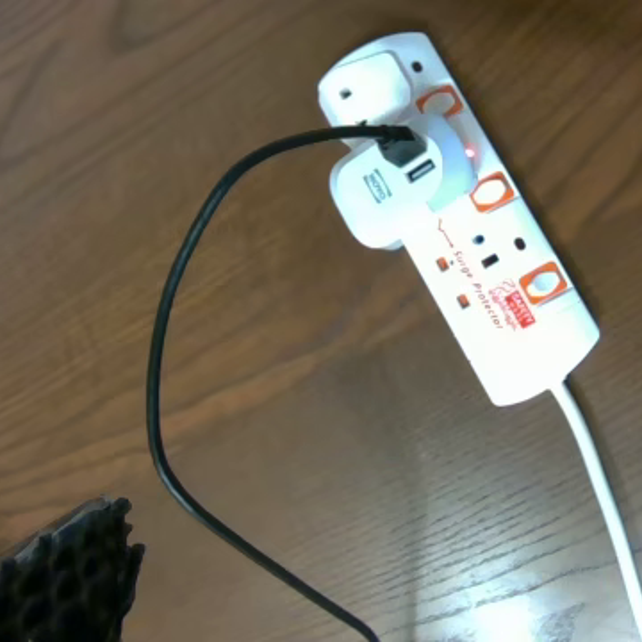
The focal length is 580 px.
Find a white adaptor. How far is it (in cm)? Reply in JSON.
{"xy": [432, 202], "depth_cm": 27.3}
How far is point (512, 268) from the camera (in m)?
0.296
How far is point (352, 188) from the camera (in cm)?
28.0
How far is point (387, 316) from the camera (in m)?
0.337
